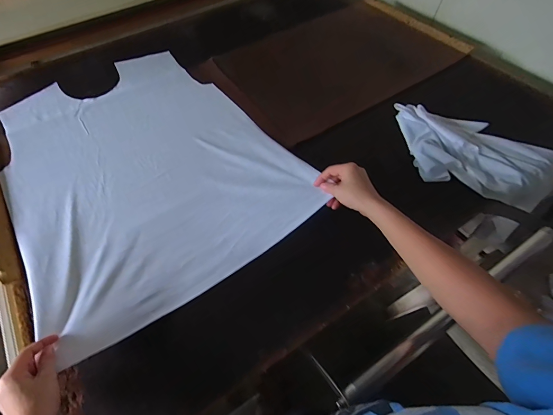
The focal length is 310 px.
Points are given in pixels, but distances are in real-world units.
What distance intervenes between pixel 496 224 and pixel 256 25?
888 millimetres

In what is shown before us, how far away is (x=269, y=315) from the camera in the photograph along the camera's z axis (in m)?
0.546

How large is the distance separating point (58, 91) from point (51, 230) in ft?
1.513

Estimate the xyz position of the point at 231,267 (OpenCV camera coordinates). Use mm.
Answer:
(-83, 108, 557)

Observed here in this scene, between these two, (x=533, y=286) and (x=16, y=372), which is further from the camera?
(x=533, y=286)

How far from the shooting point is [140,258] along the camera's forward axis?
21.10 inches

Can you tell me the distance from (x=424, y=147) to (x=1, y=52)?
1.230 metres

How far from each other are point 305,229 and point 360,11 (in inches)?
40.40

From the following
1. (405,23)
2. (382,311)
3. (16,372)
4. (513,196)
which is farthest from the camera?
(382,311)

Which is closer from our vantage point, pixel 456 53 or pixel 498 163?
pixel 498 163

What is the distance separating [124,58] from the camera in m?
0.898

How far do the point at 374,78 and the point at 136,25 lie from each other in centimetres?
91.1

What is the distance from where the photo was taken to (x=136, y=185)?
62.8cm

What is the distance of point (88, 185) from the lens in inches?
24.56

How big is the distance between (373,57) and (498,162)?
739 millimetres

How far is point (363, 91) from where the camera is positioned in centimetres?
138.6

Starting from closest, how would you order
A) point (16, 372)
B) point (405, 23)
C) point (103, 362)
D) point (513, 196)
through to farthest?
point (16, 372) → point (103, 362) → point (513, 196) → point (405, 23)

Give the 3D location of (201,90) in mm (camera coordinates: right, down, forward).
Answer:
(-201, -309, 810)

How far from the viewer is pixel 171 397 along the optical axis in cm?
45.6

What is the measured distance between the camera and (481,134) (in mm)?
738

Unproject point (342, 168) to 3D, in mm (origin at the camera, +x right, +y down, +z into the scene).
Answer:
(113, -69, 563)

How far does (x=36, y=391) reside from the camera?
13.75 inches

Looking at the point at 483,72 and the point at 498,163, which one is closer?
the point at 498,163
